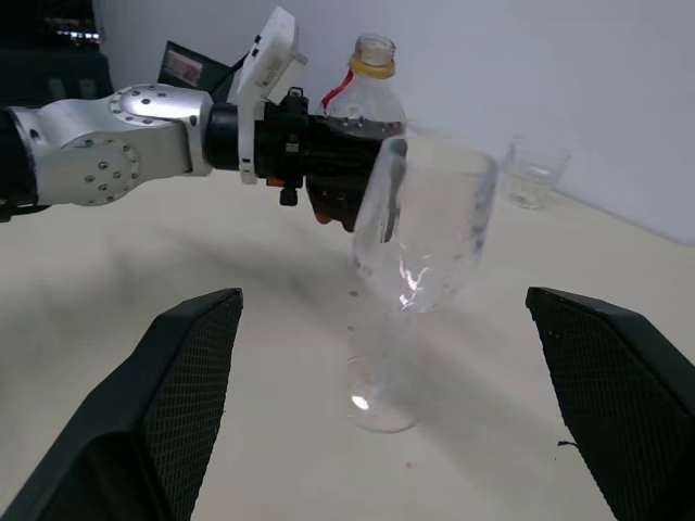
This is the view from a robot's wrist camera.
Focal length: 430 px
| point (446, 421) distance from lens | 11.6in |
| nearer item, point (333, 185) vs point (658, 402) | Point (658, 402) |
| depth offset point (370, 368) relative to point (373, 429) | 1.7in |
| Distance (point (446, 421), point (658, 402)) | 9.9in |
